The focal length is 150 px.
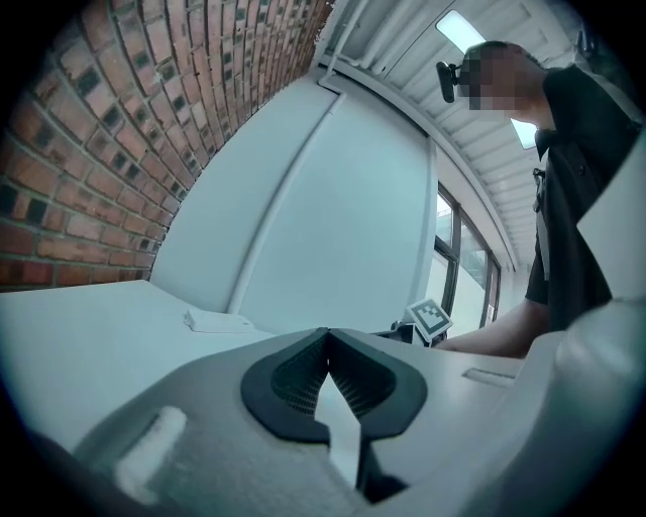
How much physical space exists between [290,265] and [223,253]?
27.1 centimetres

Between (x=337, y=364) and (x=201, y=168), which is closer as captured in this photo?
(x=337, y=364)

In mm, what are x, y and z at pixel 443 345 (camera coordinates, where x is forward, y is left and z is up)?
(185, -191, -148)

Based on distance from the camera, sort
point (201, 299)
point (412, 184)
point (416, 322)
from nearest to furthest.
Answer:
point (416, 322) → point (201, 299) → point (412, 184)

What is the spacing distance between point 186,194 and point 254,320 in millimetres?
608

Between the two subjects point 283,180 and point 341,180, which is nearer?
point 283,180

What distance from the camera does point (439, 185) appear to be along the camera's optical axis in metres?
1.578

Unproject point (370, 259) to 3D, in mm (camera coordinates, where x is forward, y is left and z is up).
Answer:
(759, -240, -29)

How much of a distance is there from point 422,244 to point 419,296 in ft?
1.099

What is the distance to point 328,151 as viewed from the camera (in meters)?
0.751

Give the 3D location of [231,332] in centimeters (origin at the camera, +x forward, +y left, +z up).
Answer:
(41.0, 29.2, -25.2)

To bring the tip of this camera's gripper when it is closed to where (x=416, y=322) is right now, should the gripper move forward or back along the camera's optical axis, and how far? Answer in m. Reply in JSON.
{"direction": "forward", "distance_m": 0.091}

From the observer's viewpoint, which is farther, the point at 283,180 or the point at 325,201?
the point at 325,201

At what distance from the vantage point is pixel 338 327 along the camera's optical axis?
663 mm

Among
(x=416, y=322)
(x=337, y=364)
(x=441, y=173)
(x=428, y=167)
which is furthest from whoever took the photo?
(x=441, y=173)

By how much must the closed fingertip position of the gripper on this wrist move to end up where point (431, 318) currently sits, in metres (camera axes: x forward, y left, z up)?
(0.093, -0.163, -0.050)

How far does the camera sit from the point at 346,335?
9.4cm

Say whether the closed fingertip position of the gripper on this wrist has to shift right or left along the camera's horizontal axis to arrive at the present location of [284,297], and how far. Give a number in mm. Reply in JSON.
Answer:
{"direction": "left", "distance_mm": 170}

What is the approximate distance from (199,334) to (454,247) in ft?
7.683

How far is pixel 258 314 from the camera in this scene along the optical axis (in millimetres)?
560

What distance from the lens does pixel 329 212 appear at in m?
0.709

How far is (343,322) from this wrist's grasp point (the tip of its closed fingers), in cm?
63.2

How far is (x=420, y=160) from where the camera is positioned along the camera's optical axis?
1053 millimetres

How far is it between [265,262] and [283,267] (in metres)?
0.072

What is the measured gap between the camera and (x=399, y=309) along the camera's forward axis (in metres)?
0.793

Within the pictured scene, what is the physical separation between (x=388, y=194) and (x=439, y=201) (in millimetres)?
1360

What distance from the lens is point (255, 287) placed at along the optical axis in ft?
1.868
